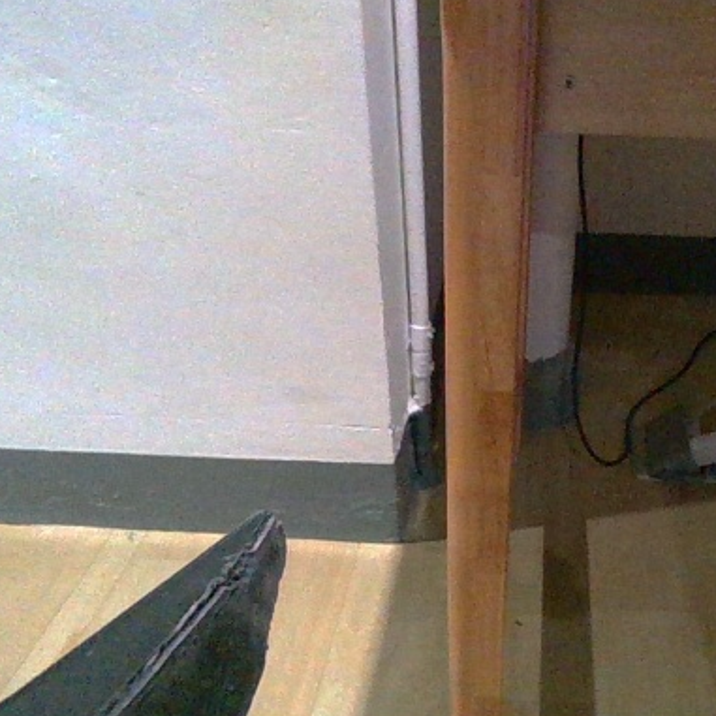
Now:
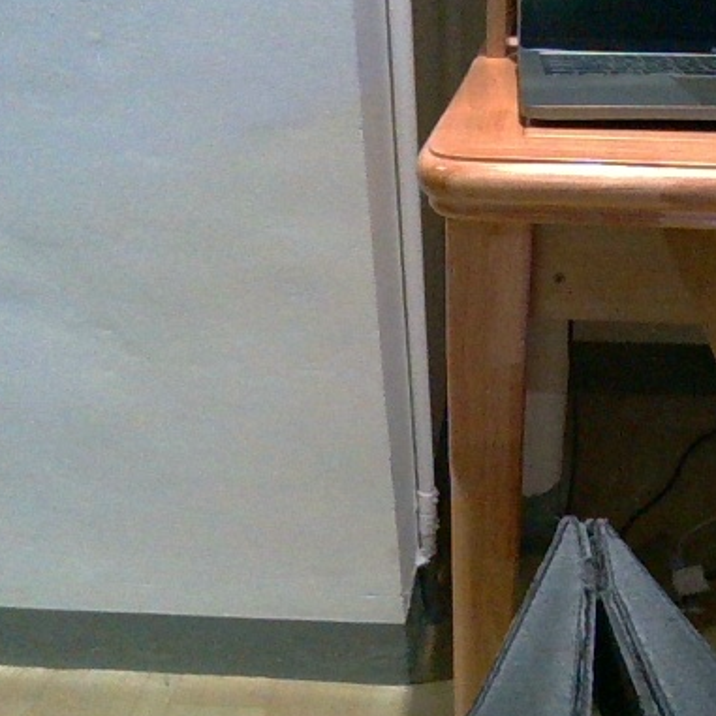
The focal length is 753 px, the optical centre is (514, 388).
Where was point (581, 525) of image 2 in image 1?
on the gripper
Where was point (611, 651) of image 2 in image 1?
on the gripper
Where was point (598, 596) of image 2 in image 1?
on the gripper
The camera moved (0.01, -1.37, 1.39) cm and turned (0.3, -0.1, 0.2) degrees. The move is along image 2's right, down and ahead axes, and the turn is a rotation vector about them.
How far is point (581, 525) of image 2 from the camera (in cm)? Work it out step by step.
Match in image 1: it moves with the camera, so can't triangulate
Depth ≈ 9.6 cm
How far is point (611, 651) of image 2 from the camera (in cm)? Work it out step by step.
Match in image 1: it moves with the camera, so can't triangulate
Depth ≈ 7.9 cm
